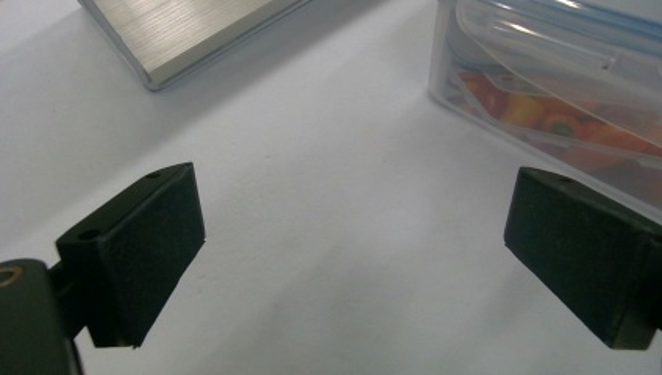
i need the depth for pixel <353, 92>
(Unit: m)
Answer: 0.189 m.
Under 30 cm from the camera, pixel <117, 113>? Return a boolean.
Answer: True
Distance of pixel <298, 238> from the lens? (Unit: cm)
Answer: 14.7 cm.
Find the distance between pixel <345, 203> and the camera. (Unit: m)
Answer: 0.153 m.
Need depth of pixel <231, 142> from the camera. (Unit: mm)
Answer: 180 mm.
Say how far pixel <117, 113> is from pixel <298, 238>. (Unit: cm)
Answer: 14.6 cm.
